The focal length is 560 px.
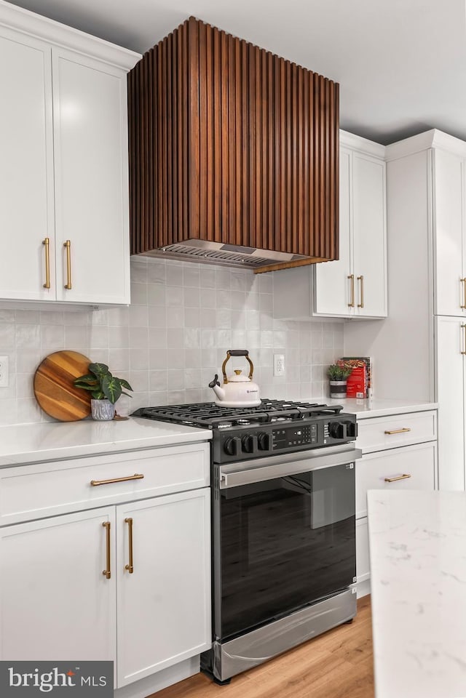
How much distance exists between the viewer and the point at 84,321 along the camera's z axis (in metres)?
2.52

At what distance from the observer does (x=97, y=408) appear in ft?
8.03

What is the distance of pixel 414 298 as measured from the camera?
10.8 ft

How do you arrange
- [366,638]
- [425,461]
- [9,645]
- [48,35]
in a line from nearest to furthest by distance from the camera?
[9,645], [48,35], [366,638], [425,461]

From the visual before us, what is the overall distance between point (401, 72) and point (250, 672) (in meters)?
2.77

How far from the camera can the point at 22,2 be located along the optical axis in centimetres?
211

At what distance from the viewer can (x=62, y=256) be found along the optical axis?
2.12 metres

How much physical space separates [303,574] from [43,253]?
170 cm

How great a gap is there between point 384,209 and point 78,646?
283 centimetres

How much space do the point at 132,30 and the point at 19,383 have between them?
1543 mm

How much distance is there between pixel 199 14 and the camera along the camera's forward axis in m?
2.21

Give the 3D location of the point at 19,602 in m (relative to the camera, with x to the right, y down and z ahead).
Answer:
(-0.65, 0.77, 1.69)

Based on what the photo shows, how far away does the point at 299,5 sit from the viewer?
7.07 ft

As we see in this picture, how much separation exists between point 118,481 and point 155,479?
158mm

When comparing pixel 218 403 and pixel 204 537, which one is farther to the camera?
pixel 218 403

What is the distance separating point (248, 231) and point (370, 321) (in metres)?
1.41

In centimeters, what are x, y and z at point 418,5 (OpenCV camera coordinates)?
(72, -134, 217)

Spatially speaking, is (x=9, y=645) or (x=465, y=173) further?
(x=465, y=173)

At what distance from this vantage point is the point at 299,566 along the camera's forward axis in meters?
2.39

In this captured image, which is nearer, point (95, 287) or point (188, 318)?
point (95, 287)

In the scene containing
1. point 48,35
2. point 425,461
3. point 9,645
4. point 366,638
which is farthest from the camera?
point 425,461

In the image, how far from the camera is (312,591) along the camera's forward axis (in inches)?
95.9

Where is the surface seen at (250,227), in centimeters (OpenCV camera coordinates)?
(7, -53, 241)
